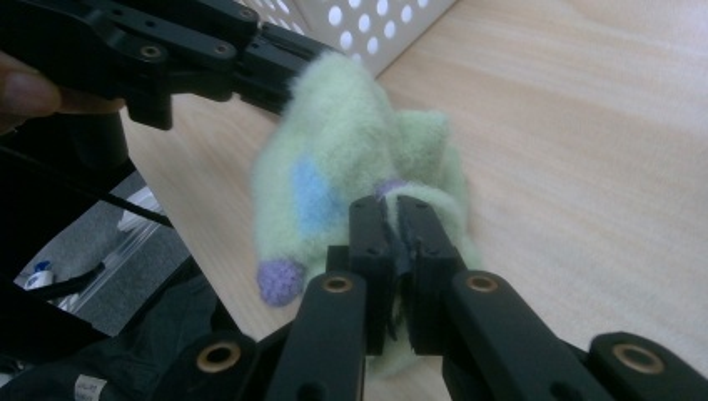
> The spot at (157, 291) is further than the spot at (475, 129) by how much (cm)?
29.0
> The spot at (121, 256) is further than the spot at (201, 154) by how much (cm)?
103.2
> The spot at (59, 213) is further than the spot at (246, 171) by how much (cm)?
112.8
> Camera distance of the spot at (381, 154) (cm)?
11.2
